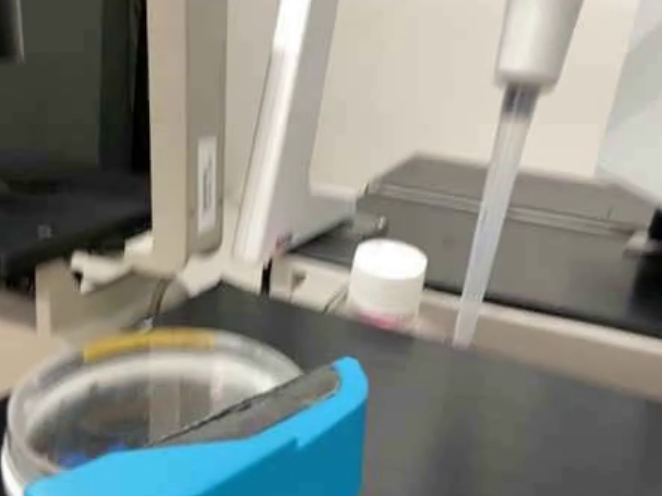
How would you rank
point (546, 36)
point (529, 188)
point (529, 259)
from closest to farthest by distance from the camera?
point (546, 36) < point (529, 259) < point (529, 188)

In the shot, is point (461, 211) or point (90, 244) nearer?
point (90, 244)

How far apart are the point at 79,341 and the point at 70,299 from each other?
0.081 ft

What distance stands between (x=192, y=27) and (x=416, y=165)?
463 mm

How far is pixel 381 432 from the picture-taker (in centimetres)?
22.8

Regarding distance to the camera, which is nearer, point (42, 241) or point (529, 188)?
point (42, 241)

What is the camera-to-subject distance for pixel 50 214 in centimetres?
37.5

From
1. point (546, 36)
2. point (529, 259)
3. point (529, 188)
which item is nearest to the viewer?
point (546, 36)

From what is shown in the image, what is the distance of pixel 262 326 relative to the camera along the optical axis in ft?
0.991

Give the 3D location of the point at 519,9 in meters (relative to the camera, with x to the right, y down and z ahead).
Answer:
(0.086, -0.108, 0.312)

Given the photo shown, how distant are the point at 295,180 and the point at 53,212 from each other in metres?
0.134

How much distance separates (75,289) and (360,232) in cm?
19.0

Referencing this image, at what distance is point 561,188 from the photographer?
2.265ft

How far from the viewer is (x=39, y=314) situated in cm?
35.4

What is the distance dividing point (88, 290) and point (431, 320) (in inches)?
7.38

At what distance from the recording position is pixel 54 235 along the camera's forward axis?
1.127ft

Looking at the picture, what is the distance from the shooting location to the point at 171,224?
1.163 ft

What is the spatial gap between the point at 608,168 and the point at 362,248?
0.973ft

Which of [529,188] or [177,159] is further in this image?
[529,188]

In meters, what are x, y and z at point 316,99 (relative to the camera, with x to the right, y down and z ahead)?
(-0.008, -0.085, 0.396)

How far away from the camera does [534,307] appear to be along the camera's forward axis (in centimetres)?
36.8

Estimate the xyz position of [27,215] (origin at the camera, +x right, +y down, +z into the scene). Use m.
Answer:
(-0.161, -0.017, 0.368)

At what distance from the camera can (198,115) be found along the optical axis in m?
0.344
